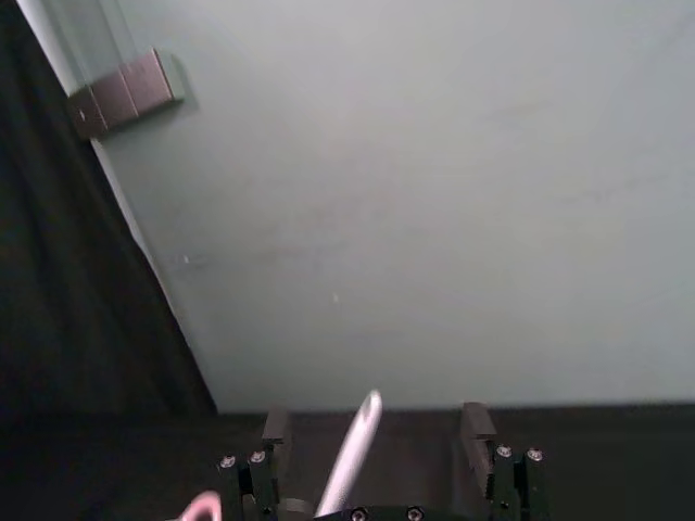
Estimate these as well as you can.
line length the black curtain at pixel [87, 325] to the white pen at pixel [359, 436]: 87 centimeters
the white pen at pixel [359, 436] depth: 23 centimeters
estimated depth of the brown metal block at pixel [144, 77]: 76 centimeters
